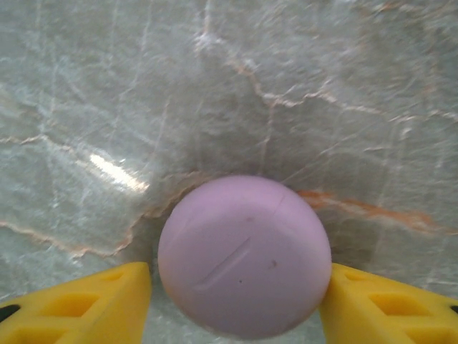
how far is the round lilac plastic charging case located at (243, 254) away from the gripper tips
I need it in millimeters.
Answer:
25mm
